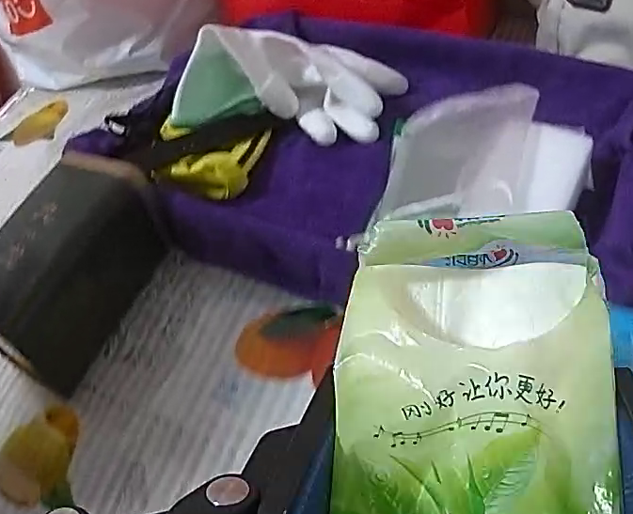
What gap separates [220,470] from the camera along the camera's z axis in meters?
0.25

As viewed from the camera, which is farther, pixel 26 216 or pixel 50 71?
pixel 50 71

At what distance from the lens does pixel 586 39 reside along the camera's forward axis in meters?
0.34

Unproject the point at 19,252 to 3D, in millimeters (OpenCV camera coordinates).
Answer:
(-165, -1, 287)

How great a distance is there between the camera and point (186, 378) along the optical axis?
0.953 feet

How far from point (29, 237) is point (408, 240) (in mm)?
250

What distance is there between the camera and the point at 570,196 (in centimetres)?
26.5

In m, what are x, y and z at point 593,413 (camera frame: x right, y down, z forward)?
(0.047, 0.028, 0.090)

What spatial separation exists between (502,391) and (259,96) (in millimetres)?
311

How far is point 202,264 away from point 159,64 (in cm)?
24.7

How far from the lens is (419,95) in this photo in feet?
1.30

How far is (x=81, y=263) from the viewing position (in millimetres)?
288

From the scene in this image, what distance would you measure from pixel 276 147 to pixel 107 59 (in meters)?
0.22

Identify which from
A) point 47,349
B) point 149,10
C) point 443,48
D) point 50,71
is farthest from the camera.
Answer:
point 50,71

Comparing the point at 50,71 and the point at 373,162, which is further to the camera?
the point at 50,71

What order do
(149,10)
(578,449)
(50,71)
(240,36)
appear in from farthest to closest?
(50,71) > (149,10) > (240,36) > (578,449)

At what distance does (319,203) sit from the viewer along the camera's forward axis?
1.126 feet

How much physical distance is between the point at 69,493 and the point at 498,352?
0.25 meters

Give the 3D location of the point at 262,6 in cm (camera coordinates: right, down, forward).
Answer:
(-5.5, -21.1, 46.6)

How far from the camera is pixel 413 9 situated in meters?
0.40

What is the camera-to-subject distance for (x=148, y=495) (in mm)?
251

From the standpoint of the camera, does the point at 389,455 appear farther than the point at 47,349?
No

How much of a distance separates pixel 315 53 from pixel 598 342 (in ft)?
1.02
